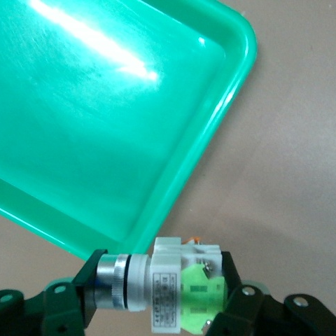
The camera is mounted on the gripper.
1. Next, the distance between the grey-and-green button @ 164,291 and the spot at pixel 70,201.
18.6 cm.
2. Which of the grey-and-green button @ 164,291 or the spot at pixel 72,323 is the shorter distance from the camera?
The spot at pixel 72,323.
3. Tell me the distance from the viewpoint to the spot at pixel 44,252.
29.8 cm.
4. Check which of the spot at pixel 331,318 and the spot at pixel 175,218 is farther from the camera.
The spot at pixel 175,218.
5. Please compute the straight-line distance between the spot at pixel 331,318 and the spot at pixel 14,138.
28.6 cm.
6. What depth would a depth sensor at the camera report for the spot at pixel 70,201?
27.9 cm.
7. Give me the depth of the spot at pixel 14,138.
27.2 cm.
